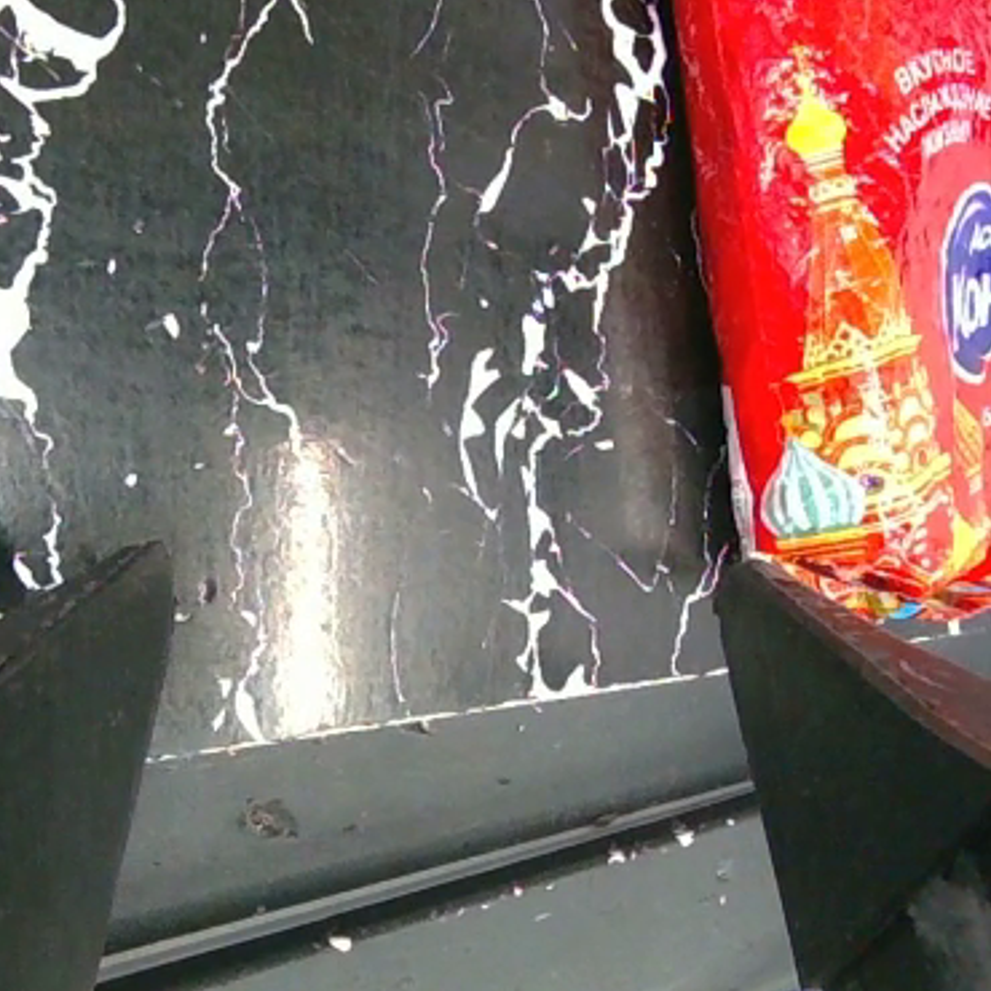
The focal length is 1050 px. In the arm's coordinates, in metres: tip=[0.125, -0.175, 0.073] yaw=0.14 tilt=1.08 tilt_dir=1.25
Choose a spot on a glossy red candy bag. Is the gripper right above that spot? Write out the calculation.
Glossy red candy bag: pixel (869, 54)
Where the gripper would land: (225, 561)
Error right in the picture ≈ 0.157 m
Error up in the picture ≈ 0.129 m
Picture right, in the arm's axes = (cos(yaw), sin(yaw)) = (cos(0.14), sin(0.14)) = (0.990, 0.140)
Picture up, in the arm's axes = (-sin(yaw), cos(yaw)) = (-0.140, 0.990)
Move = error right × picture right + error up × picture up = 0.157 × (0.990, 0.140) + 0.129 × (-0.140, 0.990) = (0.137, 0.150) m
Target = tip + move = (0.125, -0.175) + (0.137, 0.150) = (0.262, -0.025) m
Length of the move = √(0.137² + 0.150²) = 0.203 m
Lined up (within 0.02 m)? 0.203 ≥ 0.02, so no
